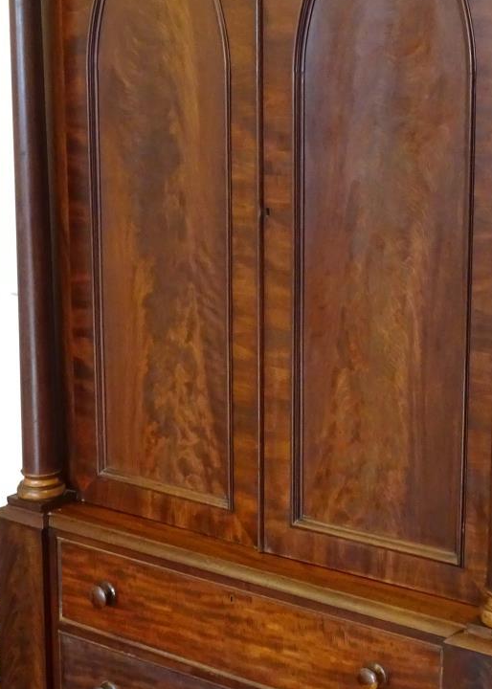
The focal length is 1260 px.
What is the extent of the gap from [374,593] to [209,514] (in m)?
0.42

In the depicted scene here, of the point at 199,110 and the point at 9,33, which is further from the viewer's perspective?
the point at 9,33

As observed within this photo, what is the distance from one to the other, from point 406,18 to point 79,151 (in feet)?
2.64

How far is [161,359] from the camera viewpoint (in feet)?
8.34

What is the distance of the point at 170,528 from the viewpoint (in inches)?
102

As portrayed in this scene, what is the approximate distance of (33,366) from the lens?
2657 millimetres

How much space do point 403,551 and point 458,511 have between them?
0.14m

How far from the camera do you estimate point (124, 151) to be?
8.26 feet

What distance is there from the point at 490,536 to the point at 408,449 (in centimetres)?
23

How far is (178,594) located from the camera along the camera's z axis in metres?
2.51

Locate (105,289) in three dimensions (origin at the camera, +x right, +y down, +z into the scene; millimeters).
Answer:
(-285, -113, 2605)

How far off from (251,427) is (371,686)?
20.8 inches

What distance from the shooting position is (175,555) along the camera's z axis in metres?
2.49

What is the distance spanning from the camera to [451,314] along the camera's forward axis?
6.95 ft

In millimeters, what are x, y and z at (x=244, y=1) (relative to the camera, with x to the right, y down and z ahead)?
(-2, -618, 2275)

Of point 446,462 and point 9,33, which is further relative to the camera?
point 9,33

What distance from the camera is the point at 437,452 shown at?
2169mm

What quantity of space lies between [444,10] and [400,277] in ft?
1.49

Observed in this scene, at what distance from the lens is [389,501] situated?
225 cm

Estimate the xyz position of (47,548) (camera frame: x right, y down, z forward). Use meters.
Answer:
(-0.42, 0.43, 2.70)
